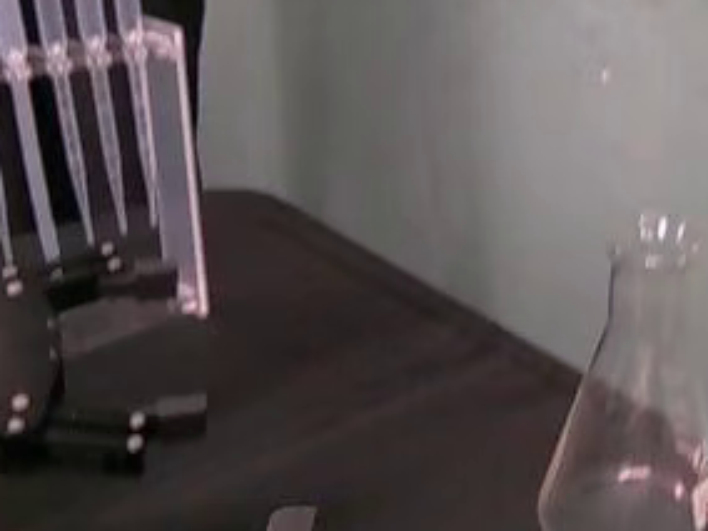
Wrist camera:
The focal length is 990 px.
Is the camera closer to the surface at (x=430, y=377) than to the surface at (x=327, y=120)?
Yes.
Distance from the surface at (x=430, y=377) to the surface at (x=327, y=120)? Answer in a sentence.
The distance of the surface at (x=327, y=120) from the surface at (x=430, y=377) is about 0.730 m.
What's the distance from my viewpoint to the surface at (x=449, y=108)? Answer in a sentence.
In camera coordinates, the surface at (x=449, y=108) has a depth of 1.060 m.
